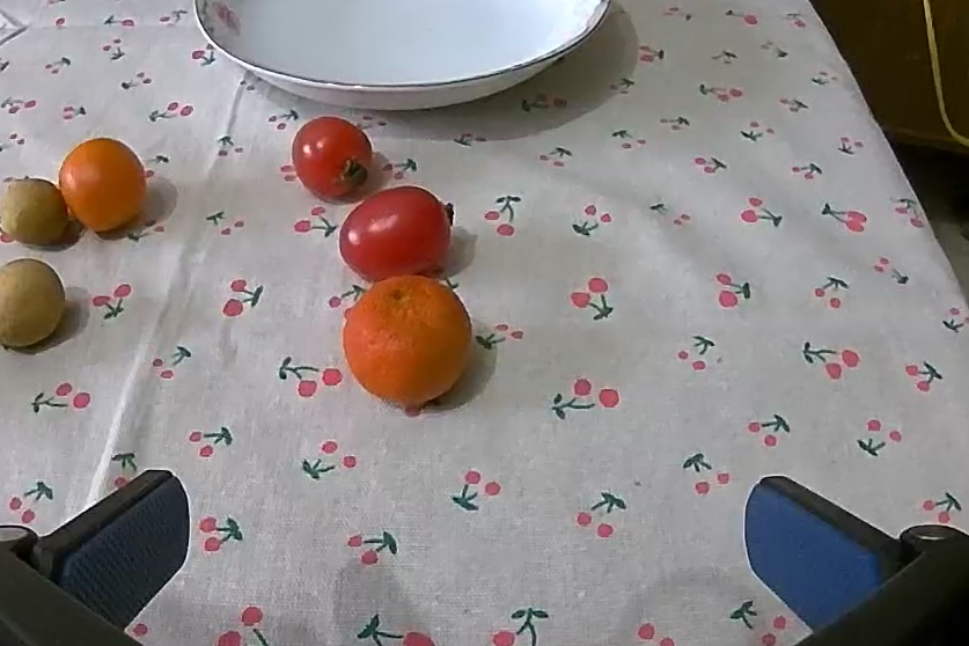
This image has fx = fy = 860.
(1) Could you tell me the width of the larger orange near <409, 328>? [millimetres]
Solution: 35
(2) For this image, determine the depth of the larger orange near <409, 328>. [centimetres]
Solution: 22.7
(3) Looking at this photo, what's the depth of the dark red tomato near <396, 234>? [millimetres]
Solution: 260
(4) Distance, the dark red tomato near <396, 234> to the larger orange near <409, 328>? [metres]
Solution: 0.043
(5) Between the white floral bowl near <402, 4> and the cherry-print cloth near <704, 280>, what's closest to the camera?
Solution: cherry-print cloth
